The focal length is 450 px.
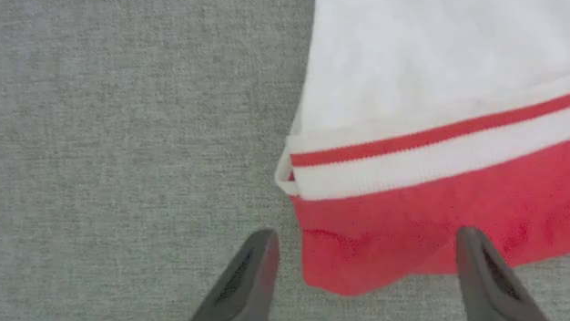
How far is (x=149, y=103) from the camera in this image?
0.499ft

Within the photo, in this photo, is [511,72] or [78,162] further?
[78,162]

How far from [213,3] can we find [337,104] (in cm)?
5.4

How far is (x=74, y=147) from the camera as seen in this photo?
0.515 ft

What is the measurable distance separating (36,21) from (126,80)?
0.123 ft

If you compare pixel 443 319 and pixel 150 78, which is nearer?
pixel 443 319

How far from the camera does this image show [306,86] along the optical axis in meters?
0.13

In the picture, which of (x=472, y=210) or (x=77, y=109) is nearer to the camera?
(x=472, y=210)

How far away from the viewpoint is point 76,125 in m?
0.16

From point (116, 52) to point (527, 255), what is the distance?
0.475 ft

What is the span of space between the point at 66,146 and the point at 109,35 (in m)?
0.04

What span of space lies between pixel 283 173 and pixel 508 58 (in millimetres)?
73

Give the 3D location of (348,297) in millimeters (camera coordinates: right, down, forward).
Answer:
(20, 43, 136)

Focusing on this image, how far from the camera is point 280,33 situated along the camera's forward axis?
145 millimetres

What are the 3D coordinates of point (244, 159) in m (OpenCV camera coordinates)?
(-0.012, 0.000, 0.145)

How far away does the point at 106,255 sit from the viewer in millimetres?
153

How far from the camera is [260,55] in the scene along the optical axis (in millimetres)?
145

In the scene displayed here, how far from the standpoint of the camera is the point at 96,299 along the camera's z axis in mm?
153

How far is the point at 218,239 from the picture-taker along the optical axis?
0.478 feet

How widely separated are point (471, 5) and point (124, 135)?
0.11 metres

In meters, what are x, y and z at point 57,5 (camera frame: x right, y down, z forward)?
(-0.073, -0.050, 0.161)
